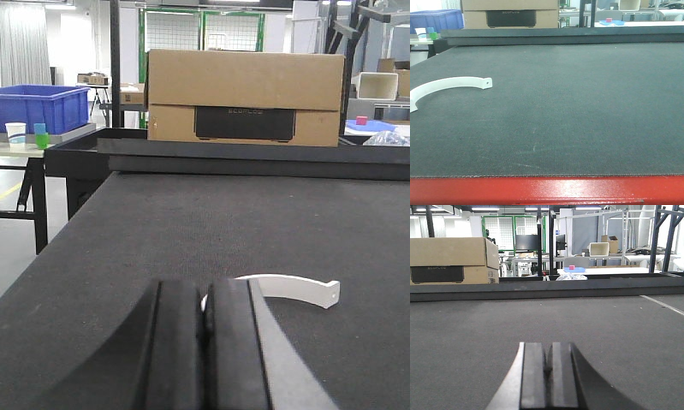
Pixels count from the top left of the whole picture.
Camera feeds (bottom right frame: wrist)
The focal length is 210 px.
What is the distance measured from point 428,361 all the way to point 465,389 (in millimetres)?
156

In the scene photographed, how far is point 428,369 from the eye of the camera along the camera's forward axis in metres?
0.441

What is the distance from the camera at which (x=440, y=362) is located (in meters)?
0.467

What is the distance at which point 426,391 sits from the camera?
1.219 ft

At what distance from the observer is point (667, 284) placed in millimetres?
1036

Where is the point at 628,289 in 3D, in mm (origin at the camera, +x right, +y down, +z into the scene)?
(399, -54, 1038)

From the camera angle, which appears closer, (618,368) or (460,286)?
(618,368)

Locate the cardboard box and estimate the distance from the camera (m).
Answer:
[448, 258], 0.997 m

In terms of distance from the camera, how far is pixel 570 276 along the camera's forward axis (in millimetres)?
1833

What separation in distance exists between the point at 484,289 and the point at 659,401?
2.748ft

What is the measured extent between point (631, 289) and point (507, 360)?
78.3cm

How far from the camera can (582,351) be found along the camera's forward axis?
496mm

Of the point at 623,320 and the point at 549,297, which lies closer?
the point at 623,320

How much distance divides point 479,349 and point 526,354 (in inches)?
17.91

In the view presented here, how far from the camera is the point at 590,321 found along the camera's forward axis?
0.688 m

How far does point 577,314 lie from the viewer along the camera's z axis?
0.769 m

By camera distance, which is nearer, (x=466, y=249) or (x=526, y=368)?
(x=526, y=368)

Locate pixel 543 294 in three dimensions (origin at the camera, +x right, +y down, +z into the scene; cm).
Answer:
(-1.4, -3.3, 101.5)
